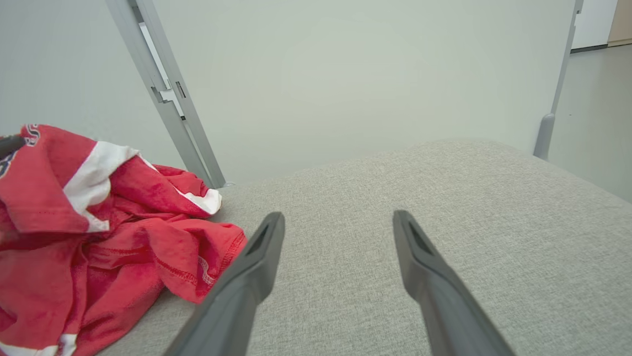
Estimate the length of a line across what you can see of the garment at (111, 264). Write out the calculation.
Actual size ~ 16.6 cm
Edge pixels: (111, 143), (111, 343)
Apparent size = 343 - 143 = 200 px
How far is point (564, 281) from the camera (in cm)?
19.0
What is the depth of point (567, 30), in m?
0.65
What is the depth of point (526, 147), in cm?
80.7
